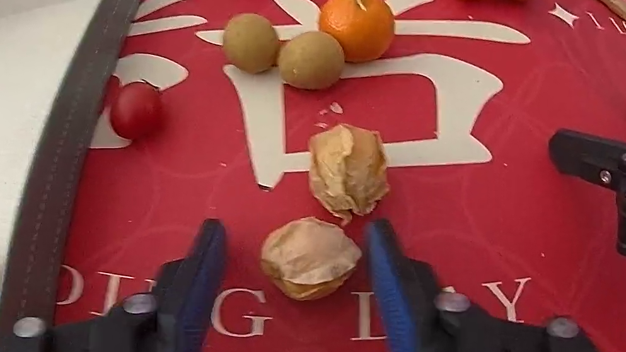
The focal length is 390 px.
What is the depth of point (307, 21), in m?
0.20
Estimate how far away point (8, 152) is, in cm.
15.2
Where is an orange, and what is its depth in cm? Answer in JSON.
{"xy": [357, 24], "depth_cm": 16.1}
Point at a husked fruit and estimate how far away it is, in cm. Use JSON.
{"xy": [309, 257], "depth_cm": 10.4}
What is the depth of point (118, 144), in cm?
15.6
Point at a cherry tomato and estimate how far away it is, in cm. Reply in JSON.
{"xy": [137, 108], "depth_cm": 14.7}
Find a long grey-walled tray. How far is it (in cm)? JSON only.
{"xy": [63, 144], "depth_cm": 13.2}
